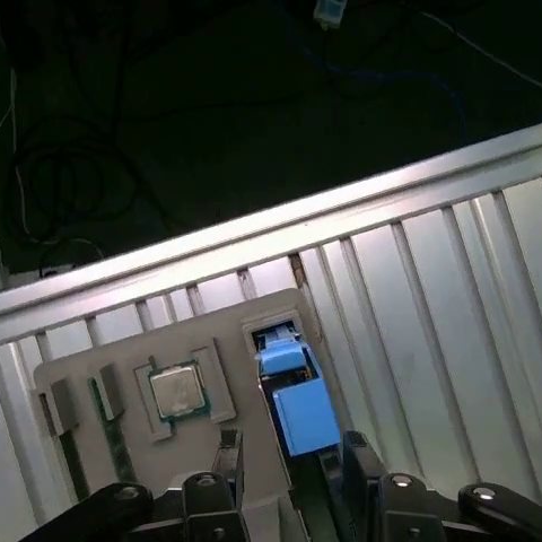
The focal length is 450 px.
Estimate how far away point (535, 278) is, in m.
0.332
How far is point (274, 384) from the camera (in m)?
0.176
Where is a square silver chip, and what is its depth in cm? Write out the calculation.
Location: (178, 392)
Edges: (154, 398), (201, 385)
Size in the image = √((201 - 154)² + (398 - 385)²) = 49 px
Physical size ≈ 3.4 cm
Depth = focal length · physical size / size in the image = 450 · 3.4 / 49 = 31.2 cm
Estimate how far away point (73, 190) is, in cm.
117.5
